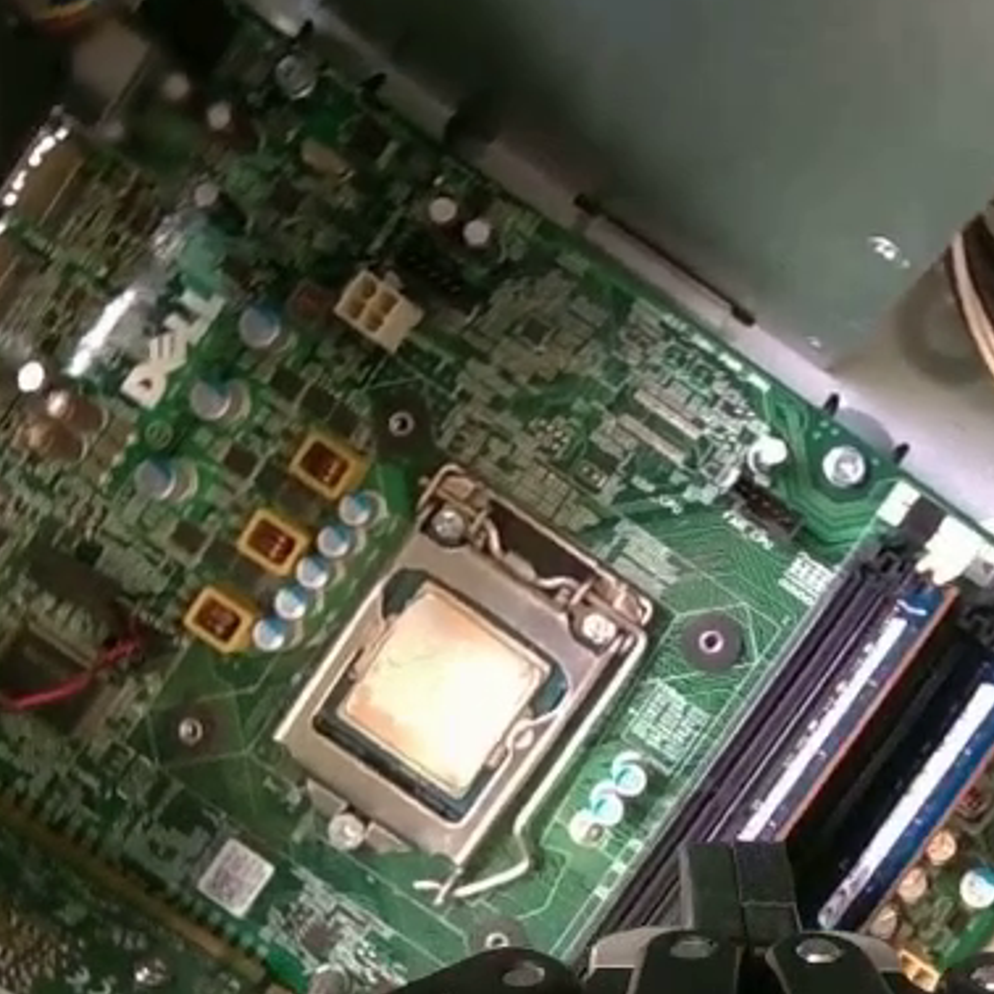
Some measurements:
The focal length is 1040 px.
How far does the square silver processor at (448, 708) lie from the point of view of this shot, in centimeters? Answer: Approximately 20.3 centimeters
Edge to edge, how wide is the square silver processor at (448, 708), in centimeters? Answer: Approximately 5.0 centimeters
